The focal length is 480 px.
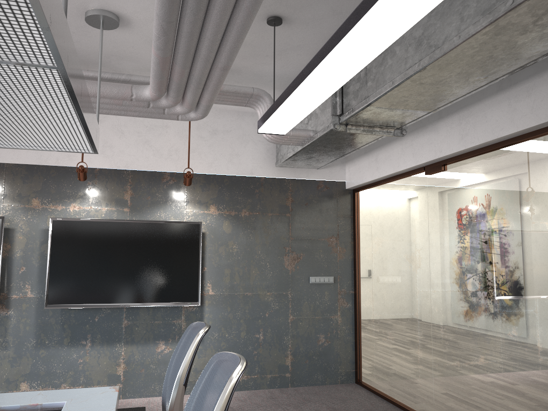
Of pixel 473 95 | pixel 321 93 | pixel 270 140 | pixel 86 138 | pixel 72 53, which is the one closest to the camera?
pixel 72 53

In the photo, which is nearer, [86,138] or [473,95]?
[86,138]

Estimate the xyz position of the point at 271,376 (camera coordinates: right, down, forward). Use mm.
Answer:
(-32, 2036, 5652)

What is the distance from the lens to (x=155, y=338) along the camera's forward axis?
534 centimetres

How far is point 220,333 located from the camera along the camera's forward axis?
18.2 feet

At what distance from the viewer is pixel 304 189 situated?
237 inches

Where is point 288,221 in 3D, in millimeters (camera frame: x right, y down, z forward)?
(180, 197, 5920)

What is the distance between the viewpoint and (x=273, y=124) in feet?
10.7

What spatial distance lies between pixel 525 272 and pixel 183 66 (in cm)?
280

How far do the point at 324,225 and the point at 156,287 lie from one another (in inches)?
86.2

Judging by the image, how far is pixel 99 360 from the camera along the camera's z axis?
5.16 meters

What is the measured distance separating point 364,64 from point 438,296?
284 cm

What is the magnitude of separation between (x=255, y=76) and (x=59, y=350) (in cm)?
354

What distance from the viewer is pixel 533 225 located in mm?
3365

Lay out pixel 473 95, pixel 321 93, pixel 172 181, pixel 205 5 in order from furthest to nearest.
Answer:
pixel 172 181
pixel 473 95
pixel 321 93
pixel 205 5

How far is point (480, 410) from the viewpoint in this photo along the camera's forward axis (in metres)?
3.81

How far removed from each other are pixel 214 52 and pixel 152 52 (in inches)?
16.1

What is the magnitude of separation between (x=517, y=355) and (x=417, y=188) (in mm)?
1861

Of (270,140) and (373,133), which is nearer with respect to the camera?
(373,133)

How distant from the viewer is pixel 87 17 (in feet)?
11.6

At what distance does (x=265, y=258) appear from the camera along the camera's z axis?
5787mm

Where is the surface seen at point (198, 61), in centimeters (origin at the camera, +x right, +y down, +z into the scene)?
(-49, -94, 311)
